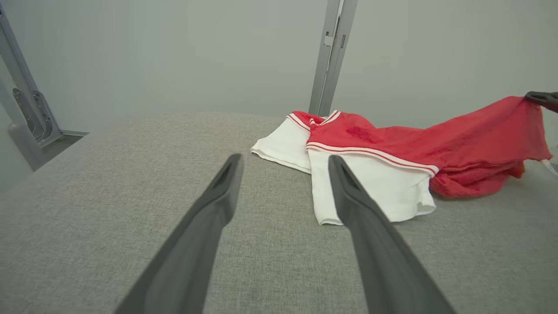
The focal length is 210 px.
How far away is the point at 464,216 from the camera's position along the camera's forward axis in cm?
23.5

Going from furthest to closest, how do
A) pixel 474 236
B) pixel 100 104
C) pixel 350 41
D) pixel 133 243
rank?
pixel 100 104 → pixel 350 41 → pixel 474 236 → pixel 133 243

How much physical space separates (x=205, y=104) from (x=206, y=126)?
41.4 centimetres

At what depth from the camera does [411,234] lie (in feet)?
0.69

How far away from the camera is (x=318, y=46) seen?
0.63m

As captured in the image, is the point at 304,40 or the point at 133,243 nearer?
the point at 133,243

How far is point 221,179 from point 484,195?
34.4cm

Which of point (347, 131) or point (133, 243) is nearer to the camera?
point (133, 243)

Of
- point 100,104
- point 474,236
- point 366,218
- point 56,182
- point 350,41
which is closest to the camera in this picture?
point 366,218

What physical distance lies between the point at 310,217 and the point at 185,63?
25.64 inches

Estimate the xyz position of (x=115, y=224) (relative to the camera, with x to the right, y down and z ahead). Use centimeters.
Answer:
(-15.4, 7.1, 19.5)

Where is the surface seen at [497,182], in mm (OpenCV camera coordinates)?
(292, 44, 270)

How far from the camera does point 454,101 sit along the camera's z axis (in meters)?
0.70

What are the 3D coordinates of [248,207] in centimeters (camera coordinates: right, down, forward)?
(-3.2, 6.1, 22.1)

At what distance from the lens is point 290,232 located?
0.665 feet

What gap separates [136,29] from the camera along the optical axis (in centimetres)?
61.6

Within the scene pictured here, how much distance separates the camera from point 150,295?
0.05 meters

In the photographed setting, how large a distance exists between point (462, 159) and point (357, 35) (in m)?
0.48

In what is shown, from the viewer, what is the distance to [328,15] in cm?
58.2

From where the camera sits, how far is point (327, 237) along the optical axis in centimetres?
20.1

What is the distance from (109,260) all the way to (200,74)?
2.048 feet

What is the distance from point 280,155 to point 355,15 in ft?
1.70

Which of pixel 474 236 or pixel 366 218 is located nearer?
pixel 366 218
